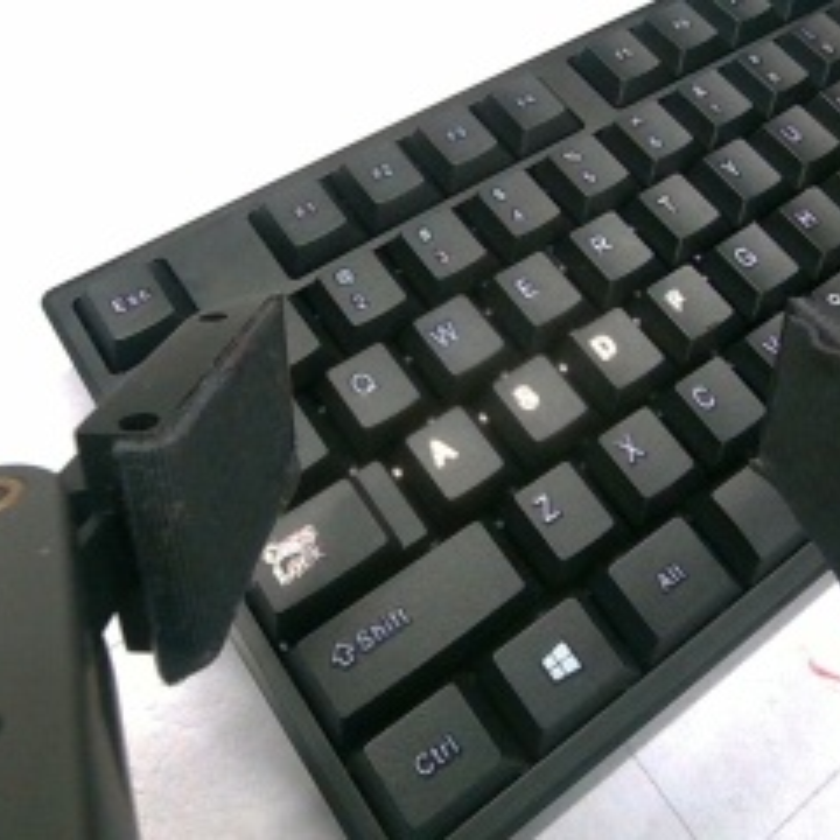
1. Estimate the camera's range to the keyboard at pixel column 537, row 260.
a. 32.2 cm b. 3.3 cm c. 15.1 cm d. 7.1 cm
c
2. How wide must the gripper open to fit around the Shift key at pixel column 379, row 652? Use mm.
16 mm.
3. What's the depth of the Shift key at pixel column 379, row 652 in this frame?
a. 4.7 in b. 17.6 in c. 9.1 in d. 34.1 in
a
